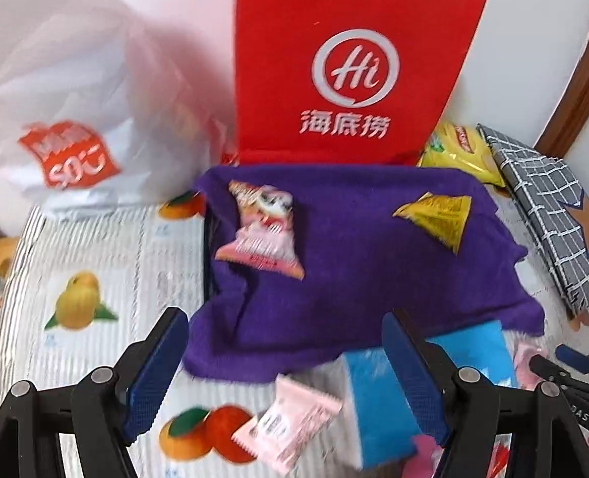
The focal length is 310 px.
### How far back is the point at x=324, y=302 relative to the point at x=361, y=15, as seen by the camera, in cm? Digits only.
7

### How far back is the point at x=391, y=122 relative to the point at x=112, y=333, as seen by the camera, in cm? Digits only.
7

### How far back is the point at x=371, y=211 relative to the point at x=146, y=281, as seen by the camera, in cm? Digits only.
8

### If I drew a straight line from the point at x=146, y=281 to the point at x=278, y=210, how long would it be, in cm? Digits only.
14

